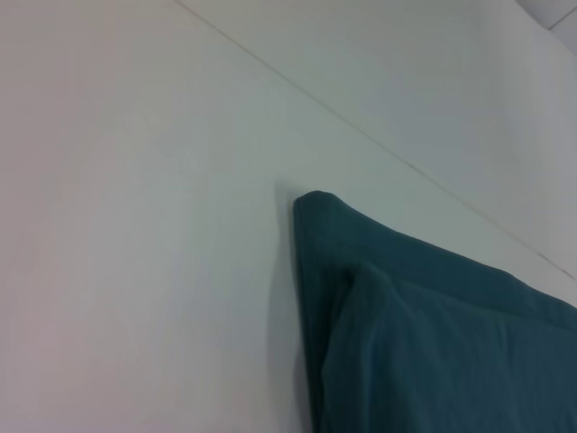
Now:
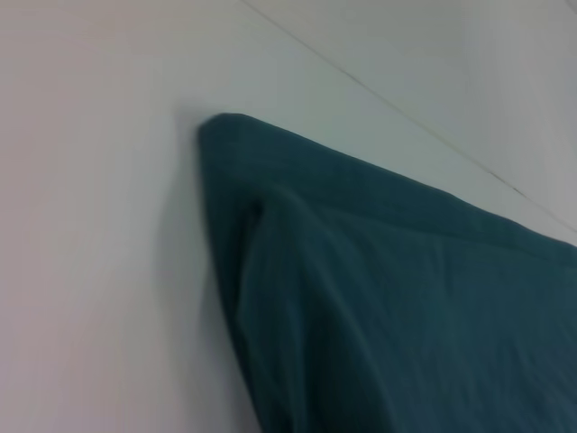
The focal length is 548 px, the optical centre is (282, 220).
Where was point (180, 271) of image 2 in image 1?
[298, 355]
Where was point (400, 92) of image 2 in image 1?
[464, 189]
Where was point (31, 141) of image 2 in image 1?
[189, 244]
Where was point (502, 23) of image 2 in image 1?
[550, 118]
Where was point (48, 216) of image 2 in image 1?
[203, 307]
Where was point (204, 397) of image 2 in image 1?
out of view
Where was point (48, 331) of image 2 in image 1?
[207, 405]
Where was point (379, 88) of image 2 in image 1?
[445, 186]
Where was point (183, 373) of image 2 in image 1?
out of view
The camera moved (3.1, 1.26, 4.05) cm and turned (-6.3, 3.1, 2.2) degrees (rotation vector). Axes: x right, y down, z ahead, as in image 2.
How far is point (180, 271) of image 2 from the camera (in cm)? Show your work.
Match in image 1: (298, 355)
Lens distortion: small
With the camera's turn undone = (298, 355) rotated by (6.3, -3.1, -2.2) degrees = (272, 292)
Disparity in x = 272 - 180 = 92 px
Pixels from centre = 272 - 282 = -10 px
Depth = (focal length × move right - pixels from centre × move ahead) / disparity = (548 × 3.1 - (-10) × 4.05) / 92 = (1698.8 - (-40.5)) / 92 = 1739.3 / 92 = 18.9 cm
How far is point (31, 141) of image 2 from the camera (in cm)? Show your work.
Match in image 1: (189, 244)
Lens distortion: small
With the camera's turn undone = (189, 244) rotated by (6.3, -3.1, -2.2) degrees = (158, 188)
Disparity in x = 158 - 31 = 127 px
Pixels from centre = 158 - 282 = -124 px
Depth = (focal length × move right - pixels from centre × move ahead) / disparity = (548 × 3.1 - (-124) × 4.05) / 127 = (1698.8 - (-502.2)) / 127 = 2201 / 127 = 17.3 cm
